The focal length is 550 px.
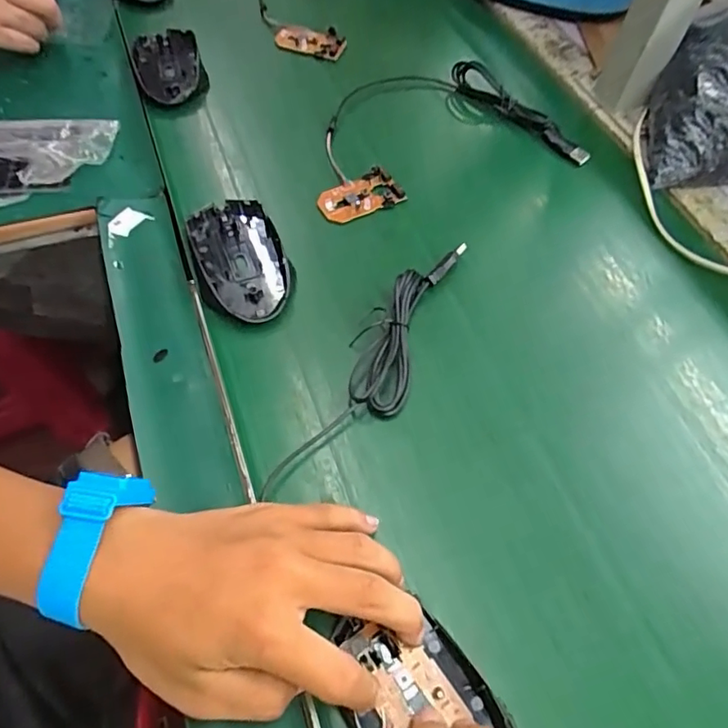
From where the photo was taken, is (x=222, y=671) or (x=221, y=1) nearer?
(x=222, y=671)

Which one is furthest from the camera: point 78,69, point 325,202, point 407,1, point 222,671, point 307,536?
point 407,1

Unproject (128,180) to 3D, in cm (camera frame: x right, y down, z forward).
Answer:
(-18.7, -14.6, 44.0)

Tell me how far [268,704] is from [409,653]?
75 mm

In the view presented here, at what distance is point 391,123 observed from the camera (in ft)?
1.821

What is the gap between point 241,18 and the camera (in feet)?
1.936

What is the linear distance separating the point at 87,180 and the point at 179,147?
8.1 cm

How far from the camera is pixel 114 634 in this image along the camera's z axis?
0.233m

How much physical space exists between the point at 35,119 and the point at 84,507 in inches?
14.78

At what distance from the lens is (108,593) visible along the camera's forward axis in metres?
0.235

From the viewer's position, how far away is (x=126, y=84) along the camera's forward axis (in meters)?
0.510

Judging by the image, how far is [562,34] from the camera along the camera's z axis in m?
0.611

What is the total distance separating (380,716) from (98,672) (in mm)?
254

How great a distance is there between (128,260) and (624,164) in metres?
0.437

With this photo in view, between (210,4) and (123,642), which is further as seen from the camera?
(210,4)

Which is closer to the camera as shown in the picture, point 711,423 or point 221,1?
point 711,423

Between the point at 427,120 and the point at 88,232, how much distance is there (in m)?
0.335

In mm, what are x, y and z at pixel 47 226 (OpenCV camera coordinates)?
(-241, -105, 421)

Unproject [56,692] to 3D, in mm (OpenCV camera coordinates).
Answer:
(-216, 231, 390)

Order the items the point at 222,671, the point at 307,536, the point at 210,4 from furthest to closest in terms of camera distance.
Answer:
the point at 210,4
the point at 307,536
the point at 222,671

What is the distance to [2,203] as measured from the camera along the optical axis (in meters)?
0.416

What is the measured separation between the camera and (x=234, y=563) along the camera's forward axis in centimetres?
24.3

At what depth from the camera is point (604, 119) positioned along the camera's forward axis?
530 mm
